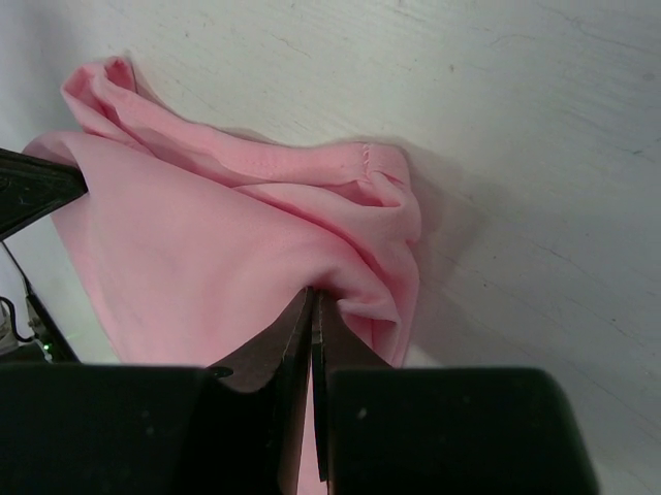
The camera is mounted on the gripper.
Which sits further from the lens, the shirt at (208, 258) or the spot at (642, 30)? Reply in plain English.
It would be the shirt at (208, 258).

Which sits further from the lens, the spot at (97, 348) or the spot at (457, 326)? Reply in plain English.
It would be the spot at (97, 348).

Which sits further from the lens, the spot at (545, 33) or the spot at (277, 27)? Reply in plain English.
It would be the spot at (277, 27).

Which sits further from the lens, the spot at (548, 273) or the spot at (44, 244)? Reply in plain English.
It would be the spot at (44, 244).

Straight-line distance, the shirt at (208, 258) to the spot at (277, 27)? Reply in plain English.
Looks like 10.0 cm.

